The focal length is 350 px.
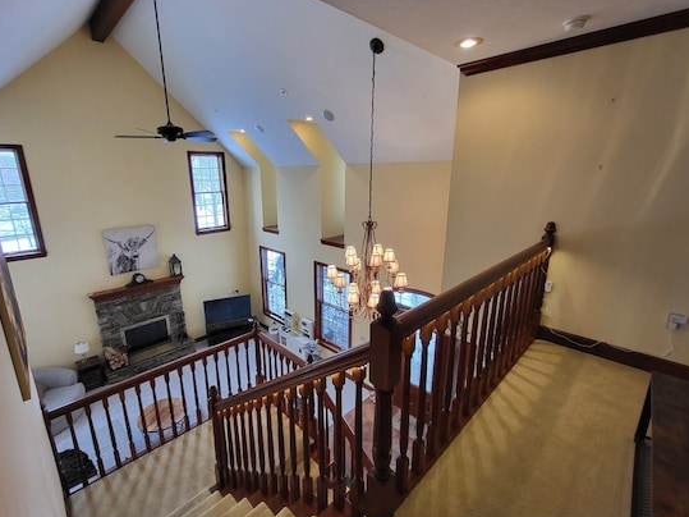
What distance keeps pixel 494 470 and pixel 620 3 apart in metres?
2.47

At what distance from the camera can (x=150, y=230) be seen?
22.9ft

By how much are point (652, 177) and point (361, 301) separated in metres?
2.76

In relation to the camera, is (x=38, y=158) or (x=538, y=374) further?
(x=38, y=158)

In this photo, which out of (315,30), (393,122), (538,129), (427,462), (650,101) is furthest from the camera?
(393,122)

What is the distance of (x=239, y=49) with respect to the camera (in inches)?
176

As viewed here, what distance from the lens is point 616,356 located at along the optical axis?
2.69 m

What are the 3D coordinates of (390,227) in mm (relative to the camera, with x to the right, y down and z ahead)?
(717, -497, 5598)

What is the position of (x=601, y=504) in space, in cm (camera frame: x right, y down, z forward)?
(115, 111, 161)

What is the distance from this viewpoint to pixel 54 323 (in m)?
6.06

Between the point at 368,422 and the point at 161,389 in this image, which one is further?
the point at 161,389

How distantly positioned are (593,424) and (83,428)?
6595 mm

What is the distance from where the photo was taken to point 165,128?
3.87 meters

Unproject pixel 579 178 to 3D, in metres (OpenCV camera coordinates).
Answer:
(1.69, -0.58, 2.61)

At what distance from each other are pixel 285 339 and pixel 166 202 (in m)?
3.93

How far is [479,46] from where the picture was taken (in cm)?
239

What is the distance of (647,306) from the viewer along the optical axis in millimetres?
2497

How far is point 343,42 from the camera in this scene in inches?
143

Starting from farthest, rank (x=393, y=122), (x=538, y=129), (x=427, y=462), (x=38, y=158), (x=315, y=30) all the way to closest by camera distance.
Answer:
(x=38, y=158)
(x=393, y=122)
(x=315, y=30)
(x=538, y=129)
(x=427, y=462)

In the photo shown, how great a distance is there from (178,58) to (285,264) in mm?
4311

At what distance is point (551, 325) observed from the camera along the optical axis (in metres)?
2.98

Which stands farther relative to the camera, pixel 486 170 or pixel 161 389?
pixel 161 389

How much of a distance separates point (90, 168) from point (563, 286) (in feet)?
24.2
